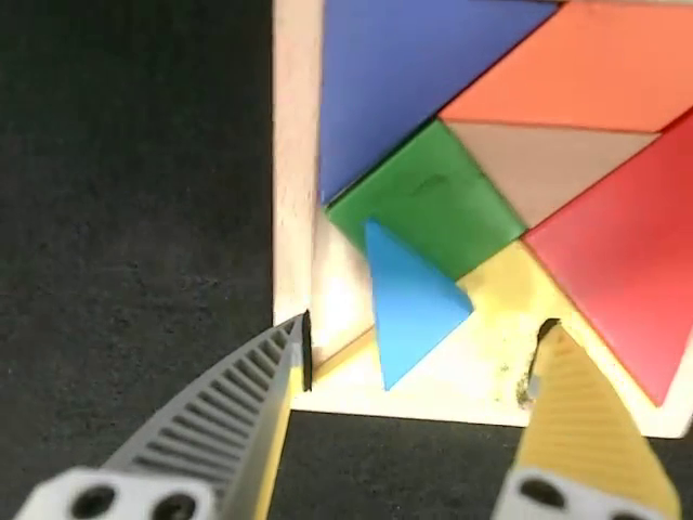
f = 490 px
Question: how far away is the wooden tray @ (x=290, y=161) from the camera in this shot
(A) 11 cm (B) 19 cm (C) 32 cm (D) 7 cm
Answer: A

Question: distance from camera to the light blue triangle @ (x=409, y=298)?
(A) 8 cm (B) 4 cm (C) 12 cm (D) 5 cm
Answer: C

Question: Tell me the distance between the camera and point (x=551, y=129).
(A) 33 cm (B) 11 cm (C) 19 cm
Answer: B

Question: Which of point (x=564, y=505) and point (x=92, y=157) is the camera farther from?
(A) point (x=564, y=505) (B) point (x=92, y=157)
Answer: B

Question: What's the depth of point (x=664, y=176) in this frame?
(A) 11 cm (B) 19 cm
Answer: A

